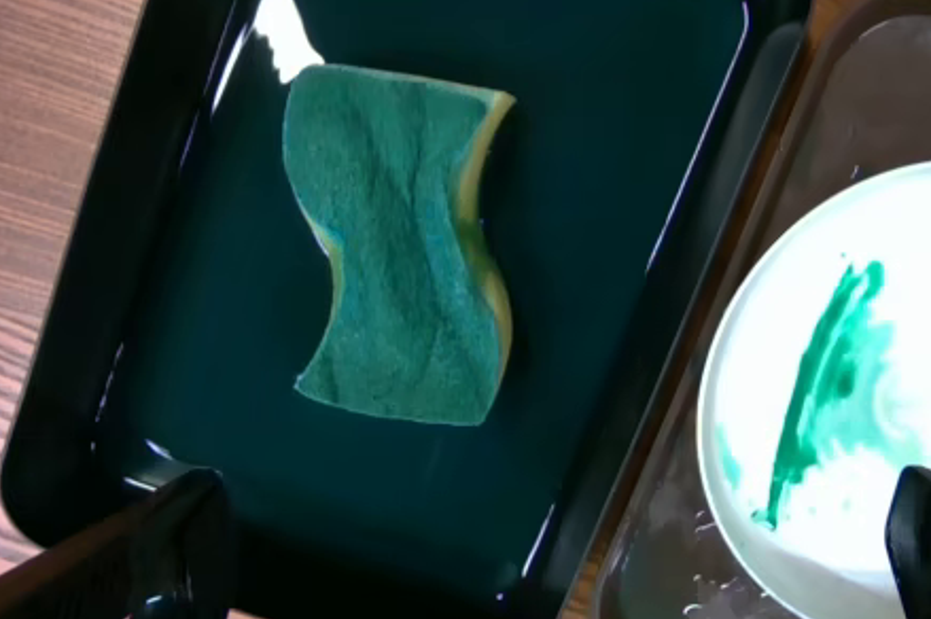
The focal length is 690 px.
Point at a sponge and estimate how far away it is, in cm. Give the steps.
Location: (389, 132)
Edge pixels: (394, 418), (398, 74)
Size in the image = √((398 − 394)² + (418 − 74)²) = 344 px
Physical size ≈ 11.1 cm
Distance = focal length × physical size / size in the image = 690 × 11.1 / 344 = 22.3 cm
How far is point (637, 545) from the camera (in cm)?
27.2
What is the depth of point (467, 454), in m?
0.26
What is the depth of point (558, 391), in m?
0.26
